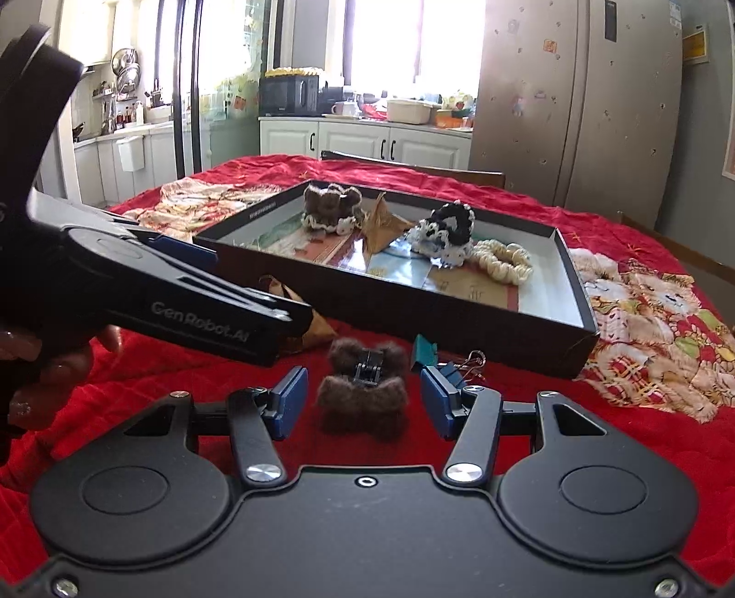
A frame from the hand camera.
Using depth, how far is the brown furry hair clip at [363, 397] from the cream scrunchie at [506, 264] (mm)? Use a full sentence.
From the brown furry hair clip at [363, 397] to the cream scrunchie at [506, 264] it is 193 millimetres.
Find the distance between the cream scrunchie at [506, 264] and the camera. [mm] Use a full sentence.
In this image, the depth of the cream scrunchie at [506, 264] is roughly 287 millimetres.
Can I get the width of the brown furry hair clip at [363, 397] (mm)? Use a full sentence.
To grasp the brown furry hair clip at [363, 397], the gripper must open about 42 millimetres.
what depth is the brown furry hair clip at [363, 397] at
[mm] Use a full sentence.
Relative to the camera, the brown furry hair clip at [363, 397] sits at a depth of 161 millimetres.
